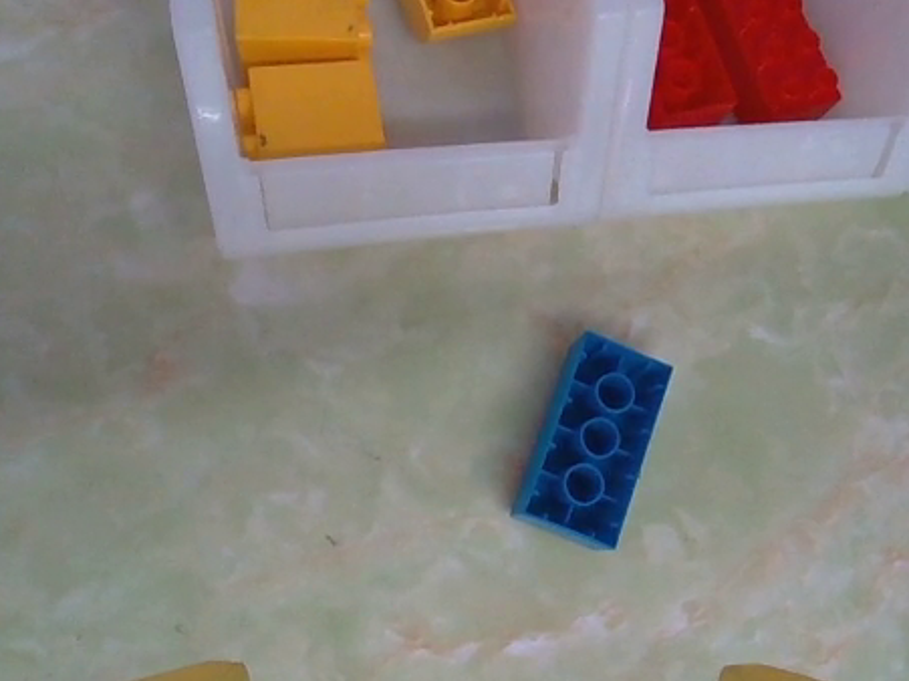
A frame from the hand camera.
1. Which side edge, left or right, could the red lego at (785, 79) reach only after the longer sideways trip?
left
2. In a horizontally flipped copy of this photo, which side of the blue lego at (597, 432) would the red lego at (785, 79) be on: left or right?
left
